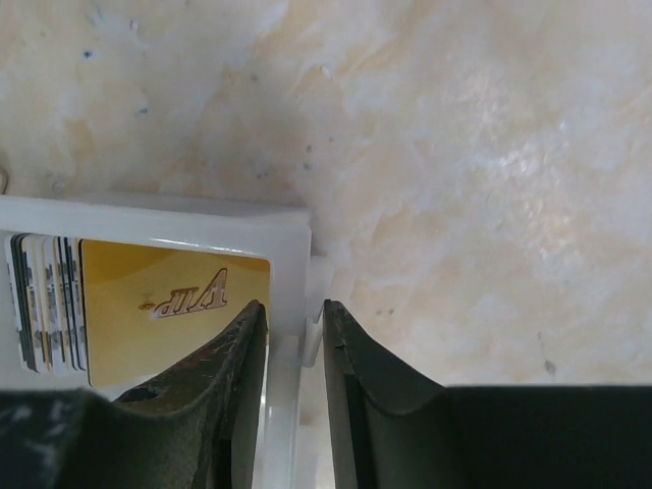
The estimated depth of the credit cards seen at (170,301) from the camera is 17.8 cm.
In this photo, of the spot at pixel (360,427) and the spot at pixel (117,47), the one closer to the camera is the spot at pixel (360,427).
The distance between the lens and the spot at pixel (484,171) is 18.3 cm.
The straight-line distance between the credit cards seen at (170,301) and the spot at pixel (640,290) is 19.6 cm.
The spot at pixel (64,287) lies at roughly 16.3 cm from the camera.
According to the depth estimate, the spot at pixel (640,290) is 18.9 cm from the camera.
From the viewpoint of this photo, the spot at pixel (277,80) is 18.3 cm away.
